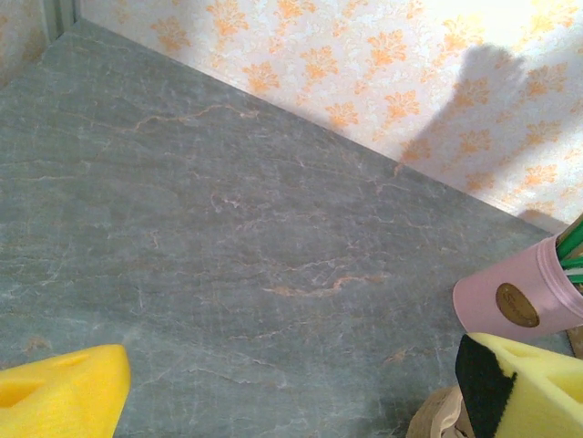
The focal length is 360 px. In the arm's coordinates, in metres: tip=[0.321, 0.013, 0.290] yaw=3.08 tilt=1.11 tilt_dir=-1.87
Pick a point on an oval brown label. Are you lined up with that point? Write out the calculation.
Oval brown label: pixel (515, 306)
Going straight down, the gripper lands at: (158, 429)
Gap right in the picture ≈ 0.381 m
Gap up in the picture ≈ 0.136 m
Picture right, in the arm's axes = (cos(yaw), sin(yaw)) = (cos(3.08), sin(3.08)) = (-0.998, 0.062)
Picture up, in the arm's axes = (-sin(yaw), cos(yaw)) = (-0.062, -0.998)
Move = gap right · picture right + gap up · picture up = 0.381 · (-0.998, 0.062) + 0.136 · (-0.062, -0.998) = (-0.389, -0.112) m
Target = tip + move = (0.321, 0.013) + (-0.389, -0.112) = (-0.068, -0.099) m
Distance to move = √((-0.389)² + (-0.112)²) = 0.405 m
Lined up (within 0.02 m)? 0.405 ≥ 0.02, so no
